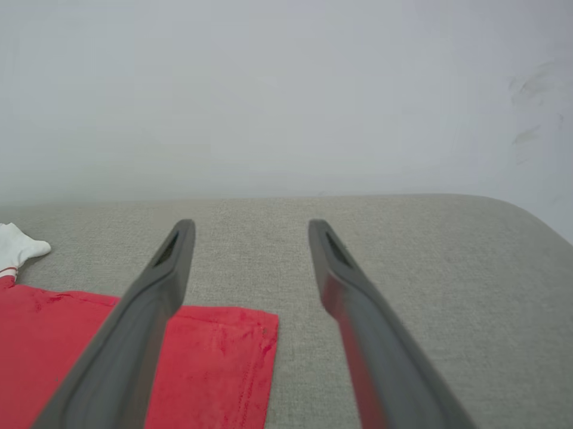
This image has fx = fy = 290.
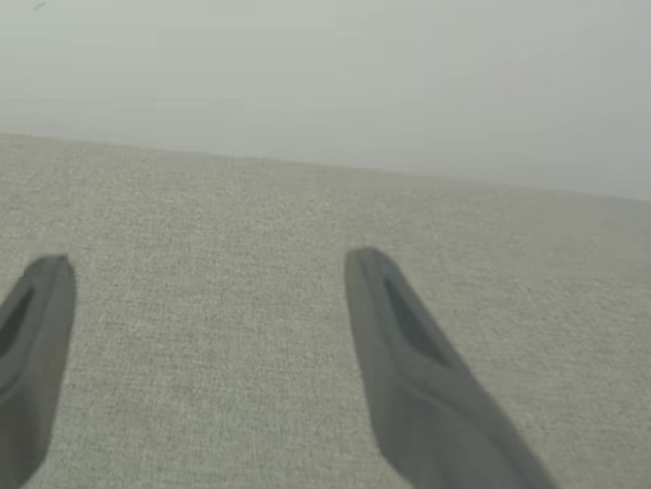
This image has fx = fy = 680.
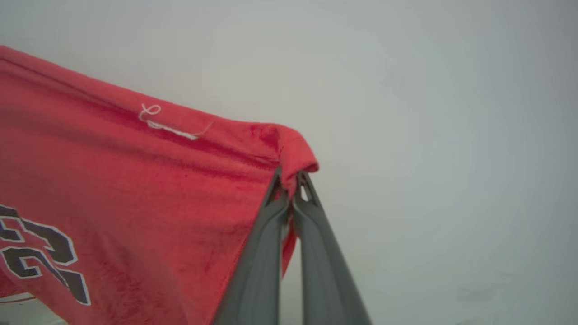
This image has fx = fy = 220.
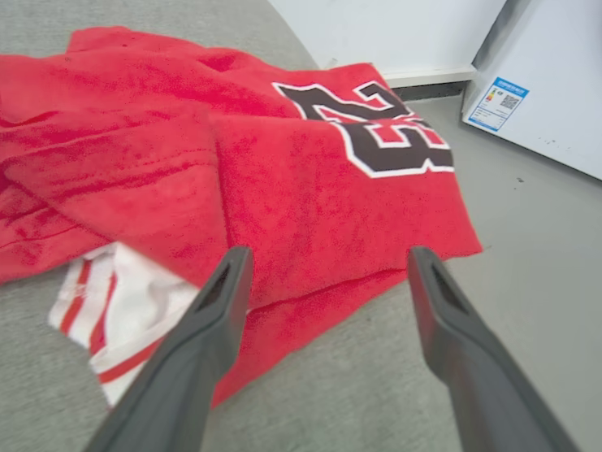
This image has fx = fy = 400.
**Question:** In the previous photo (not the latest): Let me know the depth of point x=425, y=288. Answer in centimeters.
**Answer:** 39.8 cm.

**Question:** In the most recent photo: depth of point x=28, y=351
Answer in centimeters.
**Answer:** 13.2 cm.

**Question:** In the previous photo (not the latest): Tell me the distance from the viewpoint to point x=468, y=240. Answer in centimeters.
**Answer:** 35.3 cm.

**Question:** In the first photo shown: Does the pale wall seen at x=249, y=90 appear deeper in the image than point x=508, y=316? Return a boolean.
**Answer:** True

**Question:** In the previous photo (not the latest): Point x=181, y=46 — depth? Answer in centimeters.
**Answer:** 28.1 cm.

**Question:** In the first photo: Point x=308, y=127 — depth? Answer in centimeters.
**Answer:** 53.0 cm.

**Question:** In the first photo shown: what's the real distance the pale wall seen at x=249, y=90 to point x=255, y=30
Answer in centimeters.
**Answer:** 8.8 cm.

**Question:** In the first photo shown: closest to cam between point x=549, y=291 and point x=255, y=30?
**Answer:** Point x=549, y=291.

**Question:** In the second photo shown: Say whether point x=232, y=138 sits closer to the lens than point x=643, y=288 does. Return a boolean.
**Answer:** False

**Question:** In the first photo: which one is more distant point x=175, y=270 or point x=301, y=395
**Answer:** Point x=301, y=395.

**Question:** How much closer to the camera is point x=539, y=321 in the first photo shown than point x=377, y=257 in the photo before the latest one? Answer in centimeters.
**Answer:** 11.8 cm.

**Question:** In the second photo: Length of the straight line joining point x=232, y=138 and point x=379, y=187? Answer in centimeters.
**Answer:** 22.8 cm.

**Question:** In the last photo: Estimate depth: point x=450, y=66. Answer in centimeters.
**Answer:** 84.3 cm.

